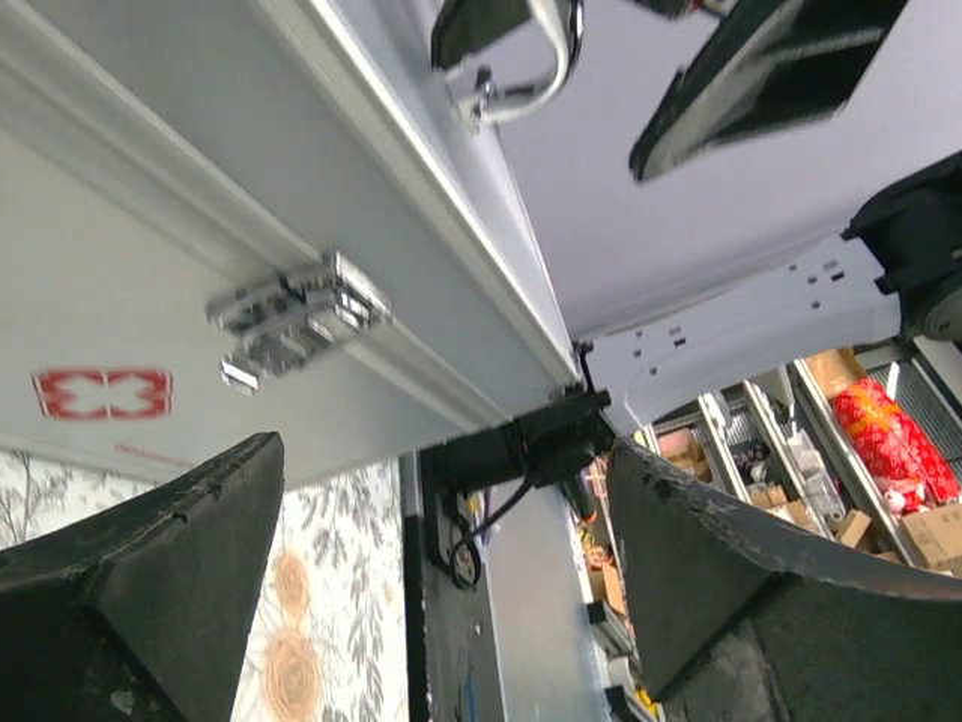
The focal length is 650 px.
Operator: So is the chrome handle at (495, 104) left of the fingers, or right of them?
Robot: right
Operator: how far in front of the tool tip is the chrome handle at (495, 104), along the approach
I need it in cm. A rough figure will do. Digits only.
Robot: 11
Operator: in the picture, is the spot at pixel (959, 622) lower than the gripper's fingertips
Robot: yes
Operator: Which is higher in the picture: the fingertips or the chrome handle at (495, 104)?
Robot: the chrome handle at (495, 104)
